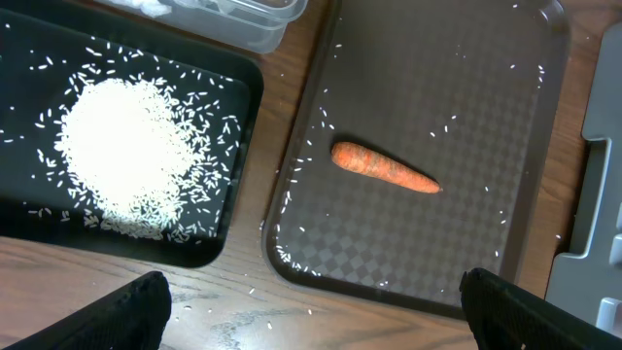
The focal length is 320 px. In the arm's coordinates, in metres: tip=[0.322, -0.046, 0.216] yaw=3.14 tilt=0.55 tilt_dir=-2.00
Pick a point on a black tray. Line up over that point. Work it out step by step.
Black tray: pixel (54, 25)
Going straight down, the gripper lands at: (255, 218)
Error right in the picture ≈ -0.178 m
Error up in the picture ≈ 0.171 m
Picture right, in the arm's axes = (cos(yaw), sin(yaw)) = (cos(3.14), sin(3.14)) = (-1.000, 0.002)
Picture up, in the arm's axes = (-sin(yaw), cos(yaw)) = (-0.002, -1.000)
Move = error right * picture right + error up * picture up = -0.178 * (-1.000, 0.002) + 0.171 * (-0.002, -1.000) = (0.178, -0.171) m
Target = tip + move = (0.322, -0.046) + (0.178, -0.171) = (0.500, -0.217) m
Distance to move = sqrt(0.178^2 + (-0.171)^2) = 0.247 m
Lined up before the move (within 0.02 m)? 0.247 >= 0.02, so no
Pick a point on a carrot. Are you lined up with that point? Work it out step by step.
Carrot: pixel (355, 158)
Going straight down, the gripper lands at: (255, 218)
Error right in the picture ≈ 0.092 m
Error up in the picture ≈ 0.059 m
Picture right, in the arm's axes = (cos(yaw), sin(yaw)) = (cos(3.14), sin(3.14)) = (-1.000, 0.002)
Picture up, in the arm's axes = (-sin(yaw), cos(yaw)) = (-0.002, -1.000)
Move = error right * picture right + error up * picture up = 0.092 * (-1.000, 0.002) + 0.059 * (-0.002, -1.000) = (-0.092, -0.059) m
Target = tip + move = (0.322, -0.046) + (-0.092, -0.059) = (0.230, -0.105) m
Distance to move = sqrt((-0.092)^2 + (-0.059)^2) = 0.109 m
Lined up (within 0.02 m)? 0.109 >= 0.02, so no
